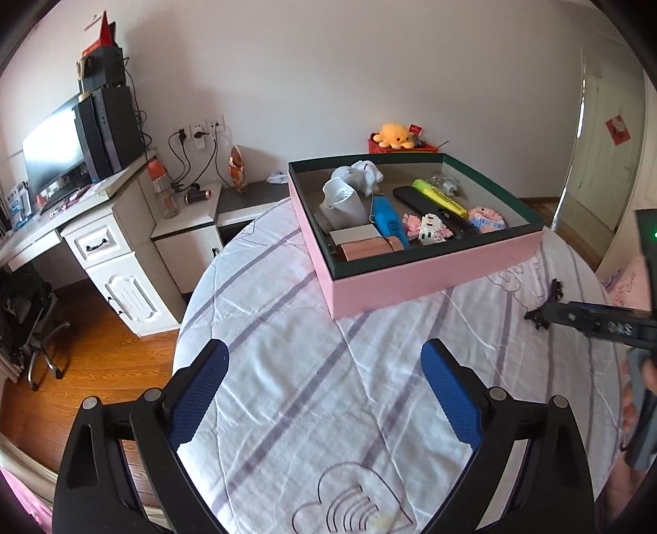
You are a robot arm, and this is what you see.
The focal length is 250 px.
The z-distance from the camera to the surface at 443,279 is 0.216 m.
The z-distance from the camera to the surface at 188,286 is 1.102 m.
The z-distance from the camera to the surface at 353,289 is 0.193 m.
